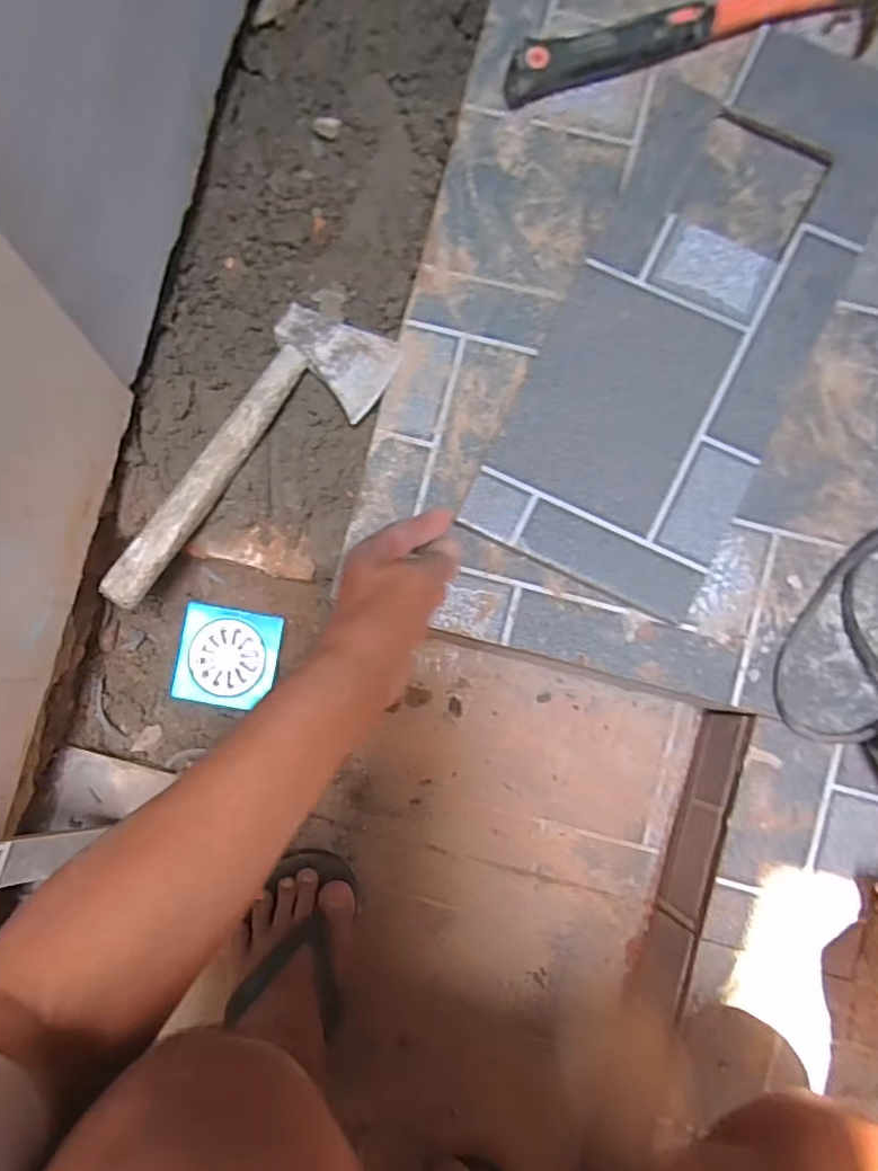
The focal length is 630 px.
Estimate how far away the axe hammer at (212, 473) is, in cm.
55.7
